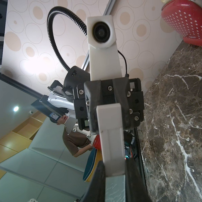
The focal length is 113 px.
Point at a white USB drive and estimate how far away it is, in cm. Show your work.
Position in the image: (110, 126)
Edges: (108, 104), (116, 176)
Size in the image = sqrt((116 - 108)^2 + (176 - 104)^2) = 72 px
Real size: about 5.5 cm
Distance = focal length * real size / size in the image = 113 * 5.5 / 72 = 8.6 cm
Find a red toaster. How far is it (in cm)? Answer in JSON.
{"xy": [200, 22], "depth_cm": 30.8}
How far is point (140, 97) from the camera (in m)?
0.166
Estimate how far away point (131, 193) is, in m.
0.061
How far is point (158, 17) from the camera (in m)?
0.625
